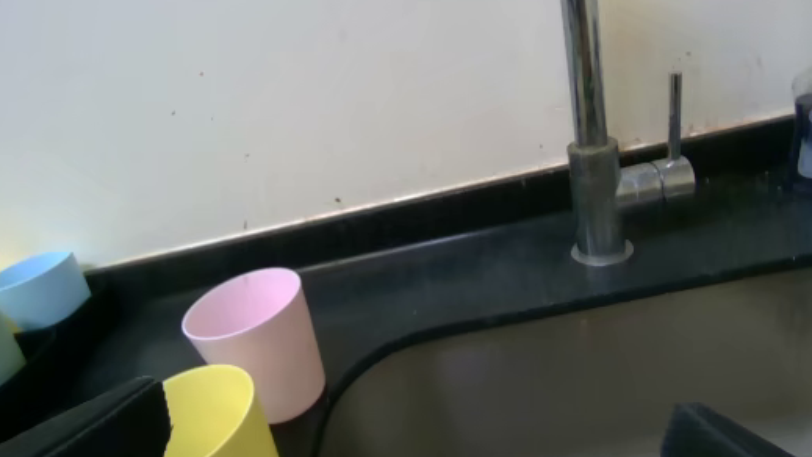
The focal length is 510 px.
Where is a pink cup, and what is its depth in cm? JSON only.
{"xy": [249, 343], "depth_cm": 31.3}
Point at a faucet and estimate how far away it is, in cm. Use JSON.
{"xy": [610, 188], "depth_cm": 40.4}
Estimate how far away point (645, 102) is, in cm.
49.0
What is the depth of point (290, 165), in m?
0.508
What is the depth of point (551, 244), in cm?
47.0
